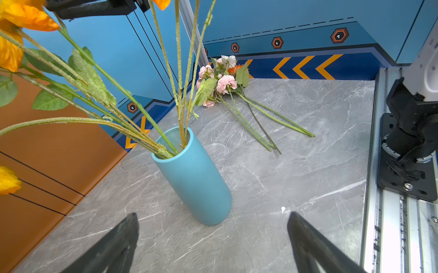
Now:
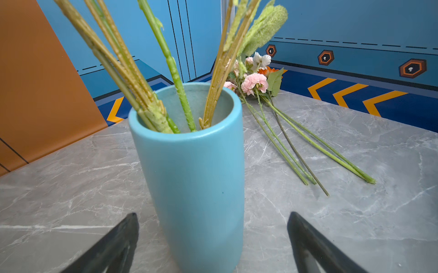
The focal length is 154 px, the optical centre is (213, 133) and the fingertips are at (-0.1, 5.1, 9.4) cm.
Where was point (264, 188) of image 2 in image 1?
[243, 162]
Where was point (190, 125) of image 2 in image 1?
[177, 149]
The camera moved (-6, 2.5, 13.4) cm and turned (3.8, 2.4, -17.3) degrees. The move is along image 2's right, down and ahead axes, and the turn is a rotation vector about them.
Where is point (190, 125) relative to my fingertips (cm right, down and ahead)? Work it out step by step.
Match in image 1: (177, 149)
Lens distortion: small
With the camera's turn undone = (177, 149) rotated by (-3.8, -2.4, 17.3) degrees = (165, 147)
Disparity in x = 165 - 190 = -25 px
Pixels from centre = 165 - 213 = -48 px
Depth = (focal length * move right - pixels from centre * move ahead) / disparity = (154 * (-6) - (-48) * 13.4) / (-25) = (-924 - (-643.2)) / (-25) = -280.8 / (-25) = 11.2 cm
Right of the camera = (x - centre x) * depth / focal length = (190 - 213) * 11.2 / 154 = -1.7 cm
Down from the camera = (y - centre y) * depth / focal length = (125 - 133) * 11.2 / 154 = -0.6 cm
Offset = (right, down, depth) - fingertips = (-1.7, -0.6, 11.2) - (-0.1, 5.1, 9.4) = (-1.6, -5.7, 1.8) cm
If I closed now, would that point be between the fingertips? no
